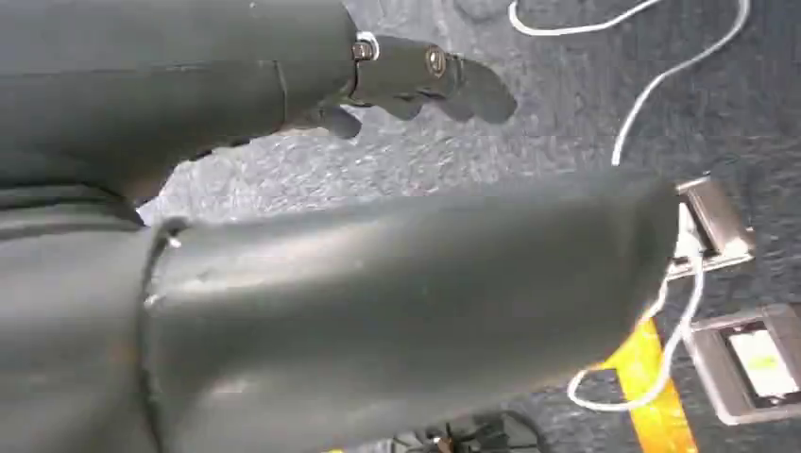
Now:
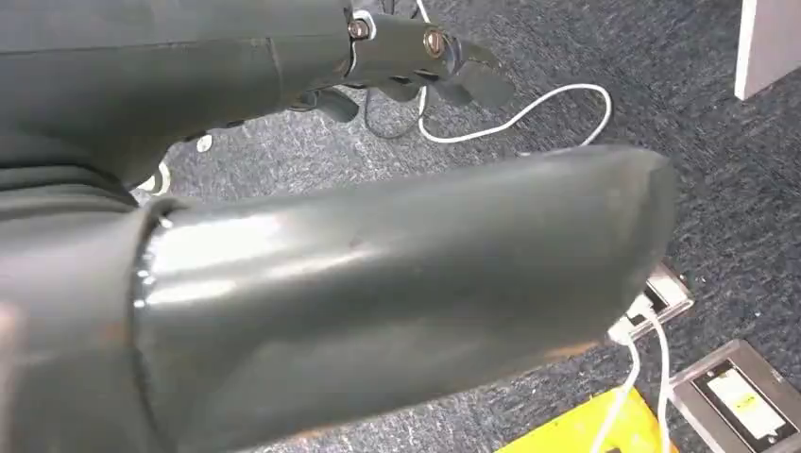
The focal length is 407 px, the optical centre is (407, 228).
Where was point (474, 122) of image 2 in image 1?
[572, 15]
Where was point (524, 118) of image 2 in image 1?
[633, 18]
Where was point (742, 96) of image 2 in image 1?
out of view
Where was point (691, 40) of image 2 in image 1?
out of view
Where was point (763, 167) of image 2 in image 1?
out of view
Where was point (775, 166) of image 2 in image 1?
out of view
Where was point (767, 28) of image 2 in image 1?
out of view
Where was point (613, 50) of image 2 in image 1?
out of view
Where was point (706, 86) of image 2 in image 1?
out of view
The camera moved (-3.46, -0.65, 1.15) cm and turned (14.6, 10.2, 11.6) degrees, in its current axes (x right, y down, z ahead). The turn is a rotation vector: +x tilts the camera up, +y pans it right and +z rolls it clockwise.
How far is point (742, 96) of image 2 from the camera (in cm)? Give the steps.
Match in image 1: out of view, so can't triangulate
Depth ≈ 55.5 cm
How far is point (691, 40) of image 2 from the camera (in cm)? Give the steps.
Match in image 1: out of view, so can't triangulate
Depth ≈ 62.6 cm
